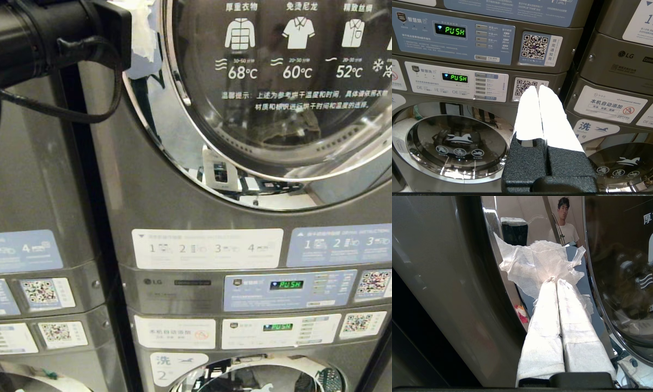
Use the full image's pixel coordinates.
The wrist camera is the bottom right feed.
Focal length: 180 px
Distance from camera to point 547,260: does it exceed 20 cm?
No

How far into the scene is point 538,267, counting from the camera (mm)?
136 mm

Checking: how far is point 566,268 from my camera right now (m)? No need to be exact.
0.13 m

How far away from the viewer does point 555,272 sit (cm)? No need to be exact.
14 cm

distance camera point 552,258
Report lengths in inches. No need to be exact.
5 in

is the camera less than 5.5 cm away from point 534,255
No

